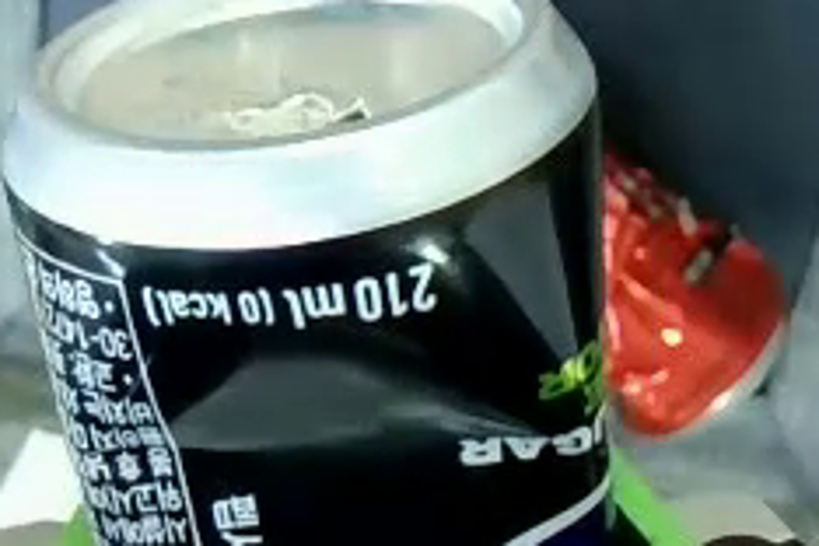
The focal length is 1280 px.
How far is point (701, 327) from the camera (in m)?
0.285
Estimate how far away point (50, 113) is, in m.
0.104
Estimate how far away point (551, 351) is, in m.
0.101
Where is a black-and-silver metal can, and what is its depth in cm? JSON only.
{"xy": [323, 393], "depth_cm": 9.9}
